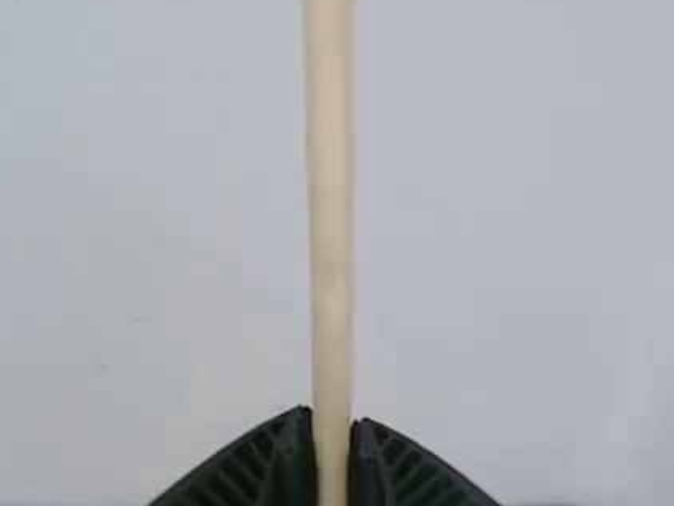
Give me the range from the camera to the surface at (604, 240). (Unit: centimetres)
50.5 cm
Nearer to camera: the surface at (567, 121), or the surface at (0, 65)?
The surface at (0, 65)
Ranking the surface at (604, 383) and the surface at (395, 79) by distance from the camera, which comes out farther?
The surface at (604, 383)
how far is it the surface at (628, 108) to the surface at (0, 65)
(Unit: centimetres)
36.8 cm
How far back from the lens is the surface at (628, 108) (centimetres)?
46.8 cm
From the camera, how far is the surface at (668, 286) (centimetres)?
53.1 cm
Give an estimate of the distance between the surface at (604, 383) and the surface at (668, 286). (Unit: centimetres)
9.0 cm
